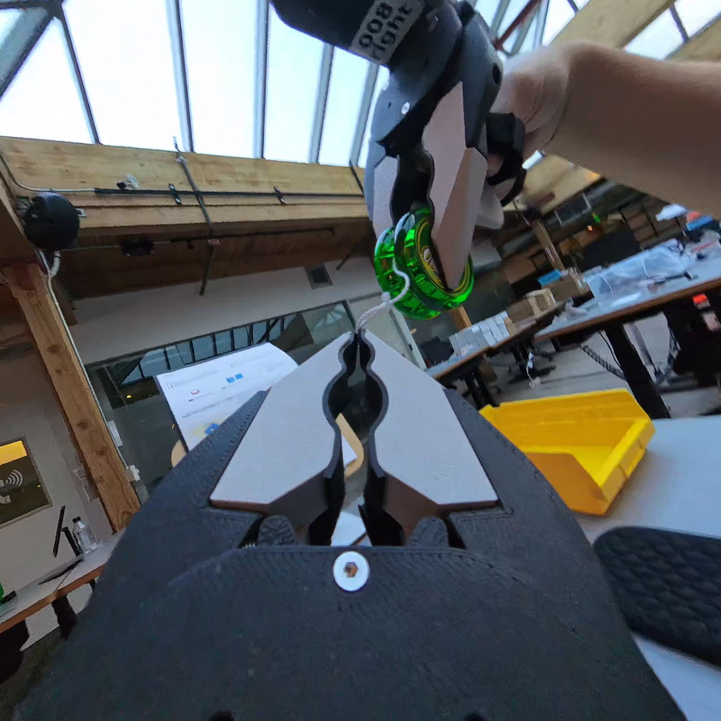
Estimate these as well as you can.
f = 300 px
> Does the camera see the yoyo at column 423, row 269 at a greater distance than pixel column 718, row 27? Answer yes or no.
no
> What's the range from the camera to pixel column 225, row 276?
4.5 metres
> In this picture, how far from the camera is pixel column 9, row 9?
2.1 metres
